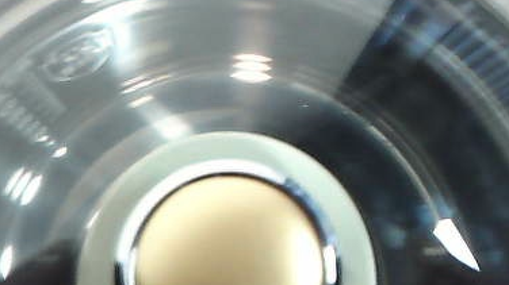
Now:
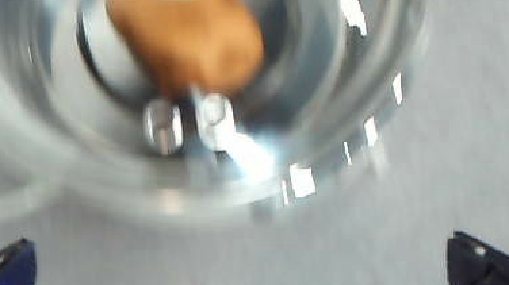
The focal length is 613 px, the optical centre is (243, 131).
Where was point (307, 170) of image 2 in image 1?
out of view
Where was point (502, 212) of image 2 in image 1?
out of view
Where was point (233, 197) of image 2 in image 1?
out of view
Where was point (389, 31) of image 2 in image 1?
out of view
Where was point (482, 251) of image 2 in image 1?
on the gripper
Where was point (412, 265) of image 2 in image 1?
out of view
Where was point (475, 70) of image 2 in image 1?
out of view
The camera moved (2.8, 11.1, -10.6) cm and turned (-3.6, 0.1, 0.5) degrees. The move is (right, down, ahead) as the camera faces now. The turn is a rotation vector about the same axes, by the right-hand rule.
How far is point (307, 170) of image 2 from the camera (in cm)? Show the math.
In image 1: out of view, so can't triangulate
Estimated depth ≈ 27.2 cm
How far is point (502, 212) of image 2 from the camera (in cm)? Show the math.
In image 1: out of view, so can't triangulate
Estimated depth ≈ 40.9 cm
